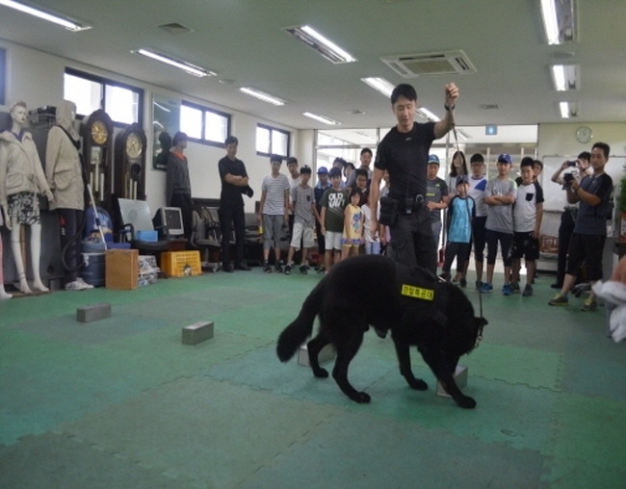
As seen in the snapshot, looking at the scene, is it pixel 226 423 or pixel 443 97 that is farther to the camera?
pixel 443 97

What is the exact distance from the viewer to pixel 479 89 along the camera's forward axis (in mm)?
8375

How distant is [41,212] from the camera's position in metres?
6.36

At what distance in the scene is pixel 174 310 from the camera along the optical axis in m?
4.82

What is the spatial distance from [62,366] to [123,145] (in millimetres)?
5218

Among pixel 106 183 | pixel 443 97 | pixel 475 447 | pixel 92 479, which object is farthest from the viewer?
pixel 443 97

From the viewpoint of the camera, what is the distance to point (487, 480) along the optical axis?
1829 millimetres

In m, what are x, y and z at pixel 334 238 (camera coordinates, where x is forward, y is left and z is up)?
(7.16, -0.31, 0.09)

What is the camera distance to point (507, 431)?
227 centimetres

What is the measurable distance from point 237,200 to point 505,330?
473cm

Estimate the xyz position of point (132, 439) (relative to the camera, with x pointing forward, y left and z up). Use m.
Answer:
(2.09, 0.76, -0.82)

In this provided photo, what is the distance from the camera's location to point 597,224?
5.04 m

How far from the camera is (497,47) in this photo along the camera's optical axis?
6.20 meters

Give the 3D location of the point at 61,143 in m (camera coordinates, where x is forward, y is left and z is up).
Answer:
(5.91, 2.98, 1.19)

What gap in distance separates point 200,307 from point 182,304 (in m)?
0.25

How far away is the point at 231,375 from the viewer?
2.94m

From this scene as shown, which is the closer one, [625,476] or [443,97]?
[625,476]

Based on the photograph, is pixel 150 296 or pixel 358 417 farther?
pixel 150 296

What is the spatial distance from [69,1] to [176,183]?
3709mm

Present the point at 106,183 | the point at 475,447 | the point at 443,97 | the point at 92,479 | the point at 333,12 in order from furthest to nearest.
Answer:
the point at 443,97 → the point at 106,183 → the point at 333,12 → the point at 475,447 → the point at 92,479

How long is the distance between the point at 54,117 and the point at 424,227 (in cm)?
525

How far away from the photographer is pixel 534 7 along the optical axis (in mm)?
4930

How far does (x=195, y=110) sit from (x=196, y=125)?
30 cm
